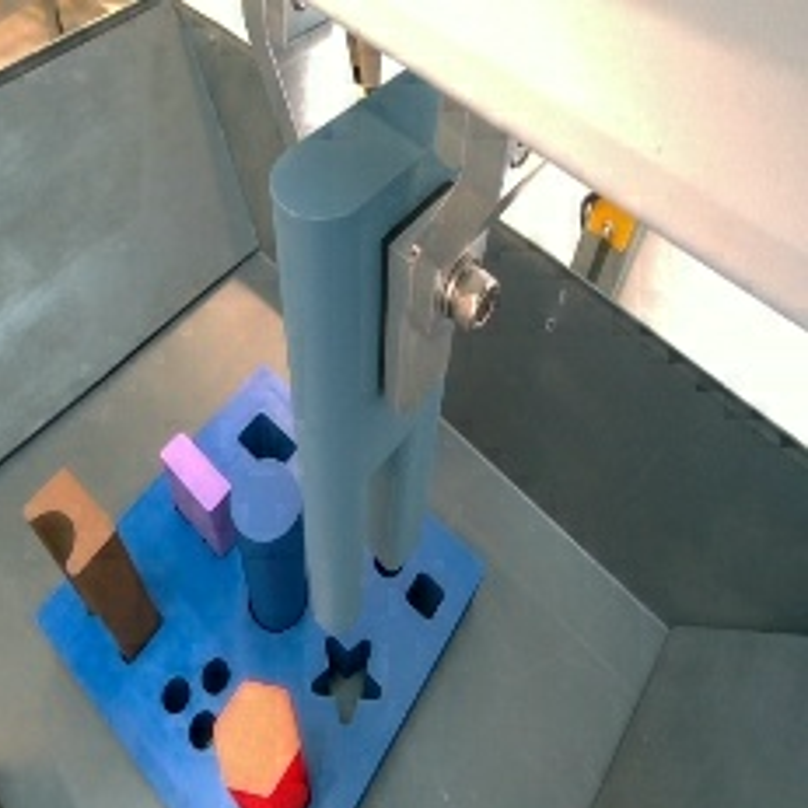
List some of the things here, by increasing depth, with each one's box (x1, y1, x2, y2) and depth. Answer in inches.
- brown block: [24, 469, 161, 661]; 11.4 in
- blue cylinder: [231, 458, 308, 633]; 12.0 in
- purple block: [161, 434, 234, 556]; 14.3 in

